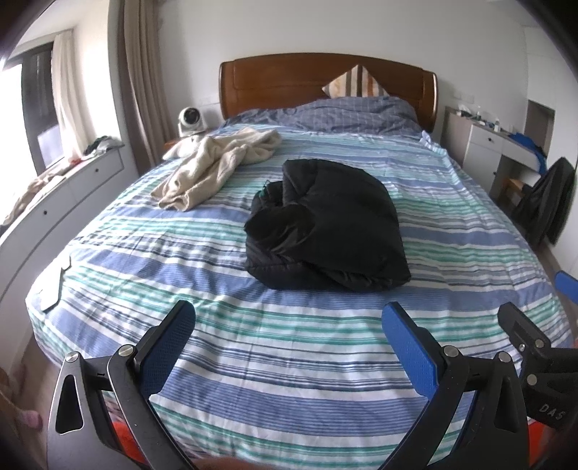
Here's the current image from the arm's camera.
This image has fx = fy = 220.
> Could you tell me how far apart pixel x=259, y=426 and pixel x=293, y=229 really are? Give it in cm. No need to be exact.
About 27cm.
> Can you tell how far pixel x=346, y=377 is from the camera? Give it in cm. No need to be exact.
About 24cm.
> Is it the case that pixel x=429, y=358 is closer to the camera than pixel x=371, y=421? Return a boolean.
True
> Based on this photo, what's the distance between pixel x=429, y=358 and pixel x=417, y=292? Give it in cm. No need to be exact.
About 33cm.
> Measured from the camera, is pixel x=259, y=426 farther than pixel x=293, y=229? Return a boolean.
False
